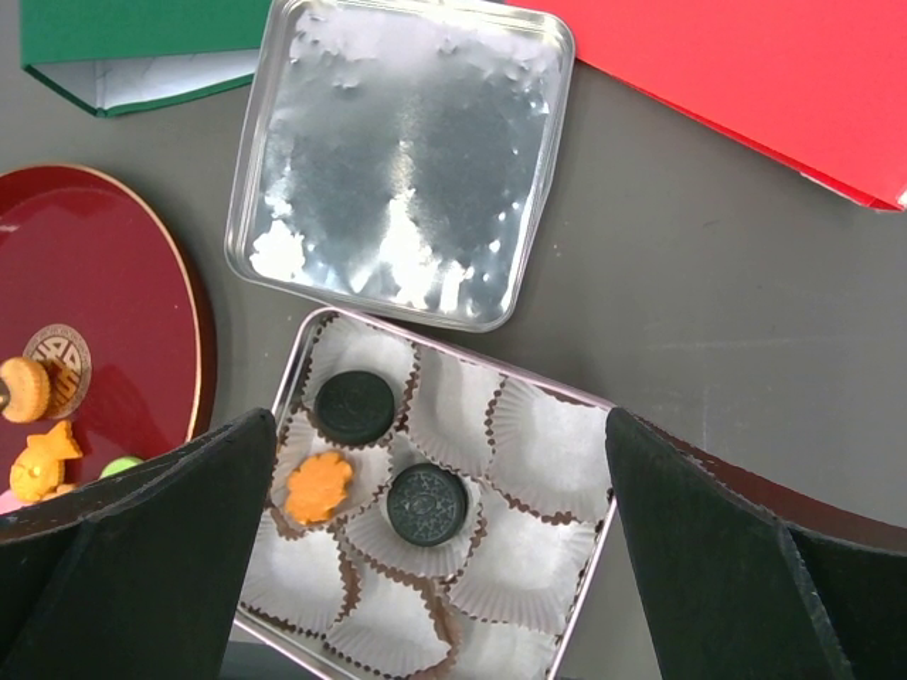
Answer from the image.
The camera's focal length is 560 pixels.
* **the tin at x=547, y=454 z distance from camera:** 29.4 centimeters
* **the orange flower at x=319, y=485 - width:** 4.5 centimeters
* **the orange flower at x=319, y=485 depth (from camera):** 32.0 centimeters
